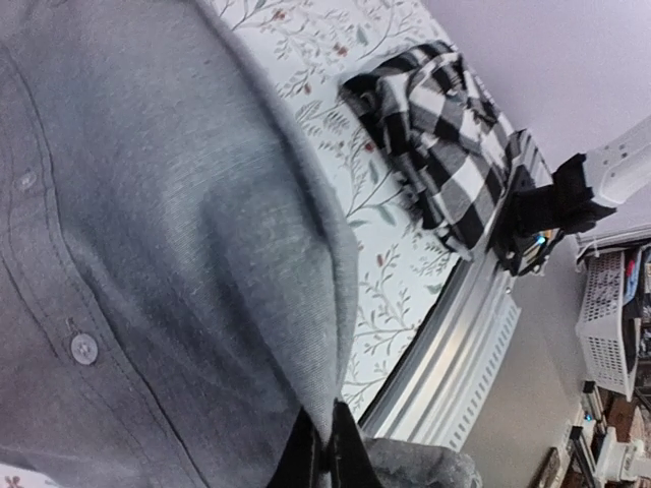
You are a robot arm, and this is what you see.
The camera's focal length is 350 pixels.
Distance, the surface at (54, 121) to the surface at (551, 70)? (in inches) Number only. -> 26.2
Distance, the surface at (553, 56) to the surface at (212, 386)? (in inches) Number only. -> 25.5
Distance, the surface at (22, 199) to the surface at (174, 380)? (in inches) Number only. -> 5.9
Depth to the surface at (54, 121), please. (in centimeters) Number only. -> 17.1
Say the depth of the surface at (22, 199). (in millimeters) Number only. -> 158
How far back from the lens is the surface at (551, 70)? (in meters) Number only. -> 0.453
